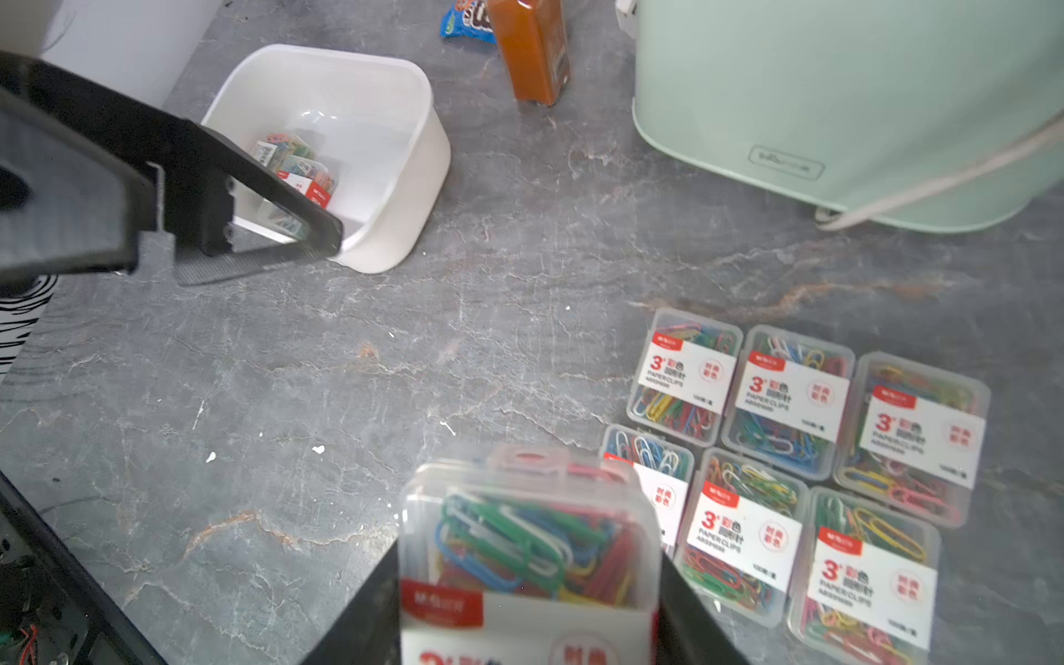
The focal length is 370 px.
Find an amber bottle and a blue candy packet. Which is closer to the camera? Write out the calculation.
Amber bottle: pixel (533, 52), depth ~ 28.1 cm
Blue candy packet: pixel (465, 23), depth ~ 36.1 cm
Depths: 28.1 < 36.1
Closer: amber bottle
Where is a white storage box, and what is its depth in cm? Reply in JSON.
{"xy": [403, 173], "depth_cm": 27.2}
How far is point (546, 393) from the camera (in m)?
0.267
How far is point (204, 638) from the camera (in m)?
0.292
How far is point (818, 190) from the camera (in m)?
0.222
